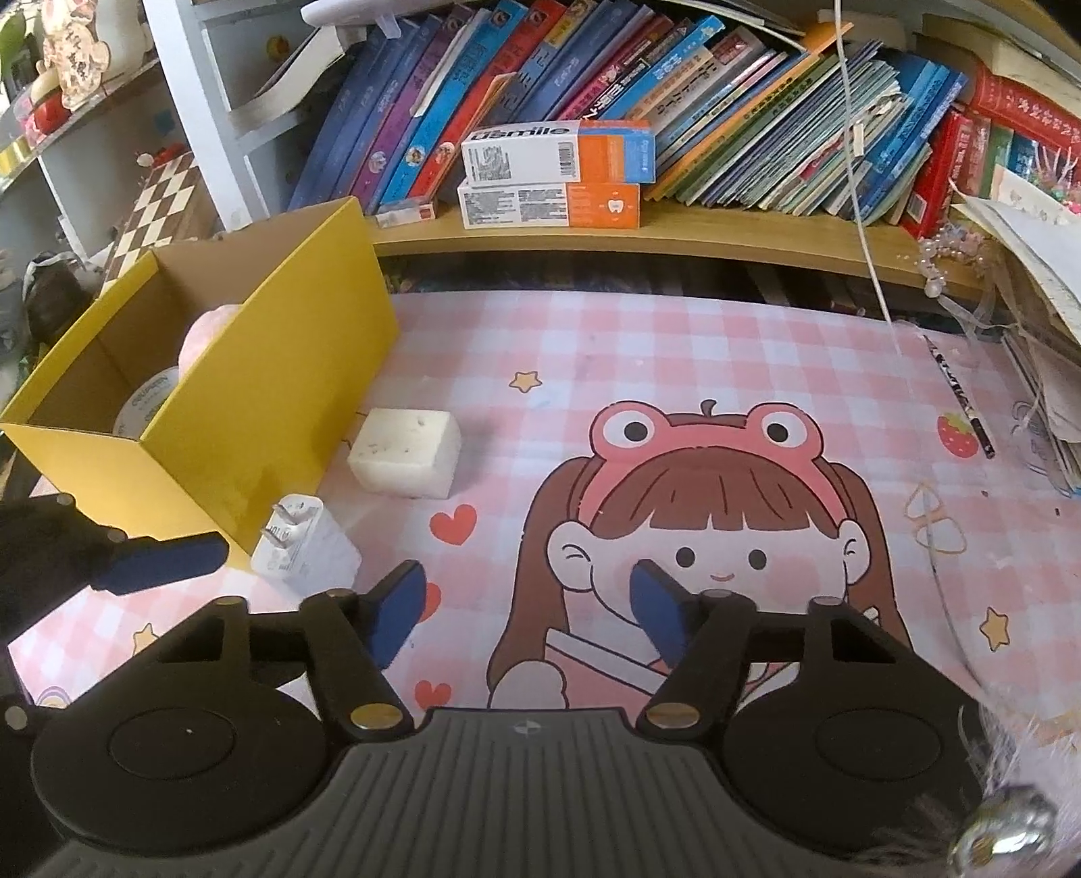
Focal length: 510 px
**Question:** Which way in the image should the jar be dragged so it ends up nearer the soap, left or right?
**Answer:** Right

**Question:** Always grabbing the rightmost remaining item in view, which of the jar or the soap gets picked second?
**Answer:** The jar

